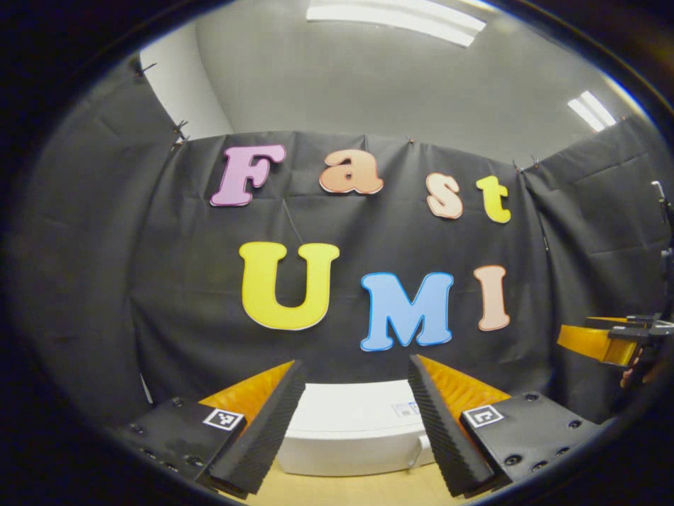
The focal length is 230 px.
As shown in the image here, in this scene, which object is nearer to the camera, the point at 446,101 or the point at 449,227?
the point at 449,227

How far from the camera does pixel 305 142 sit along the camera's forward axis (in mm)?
957

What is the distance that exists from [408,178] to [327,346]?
2.757 ft

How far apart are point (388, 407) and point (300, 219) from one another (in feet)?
2.467

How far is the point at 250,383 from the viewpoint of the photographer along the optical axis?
0.333 ft

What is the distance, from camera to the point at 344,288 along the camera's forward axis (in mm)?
773

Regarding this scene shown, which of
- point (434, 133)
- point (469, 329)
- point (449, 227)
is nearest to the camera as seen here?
point (469, 329)

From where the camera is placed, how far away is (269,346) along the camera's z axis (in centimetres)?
67.8

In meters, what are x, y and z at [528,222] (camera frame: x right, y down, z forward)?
(1.008, -0.193, 0.881)

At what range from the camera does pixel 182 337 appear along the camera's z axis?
62.5 cm

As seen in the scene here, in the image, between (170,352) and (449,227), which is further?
(449,227)

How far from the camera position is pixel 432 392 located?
85mm

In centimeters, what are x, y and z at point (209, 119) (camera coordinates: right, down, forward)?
(-135.0, -157.8, 168.8)

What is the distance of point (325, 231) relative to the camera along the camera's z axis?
82.7 centimetres

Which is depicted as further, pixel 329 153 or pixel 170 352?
pixel 329 153

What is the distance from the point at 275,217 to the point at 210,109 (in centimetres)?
207.4

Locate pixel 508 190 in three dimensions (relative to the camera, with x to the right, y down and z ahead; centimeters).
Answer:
(96.0, -41.1, 96.8)

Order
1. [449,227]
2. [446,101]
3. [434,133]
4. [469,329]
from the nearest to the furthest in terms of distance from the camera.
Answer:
1. [469,329]
2. [449,227]
3. [446,101]
4. [434,133]

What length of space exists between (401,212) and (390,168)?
255mm

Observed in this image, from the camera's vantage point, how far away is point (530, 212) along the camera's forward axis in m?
0.891

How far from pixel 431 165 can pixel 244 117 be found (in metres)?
2.312

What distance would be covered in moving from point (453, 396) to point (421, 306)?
75.3 cm

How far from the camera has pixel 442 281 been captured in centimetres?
79.0
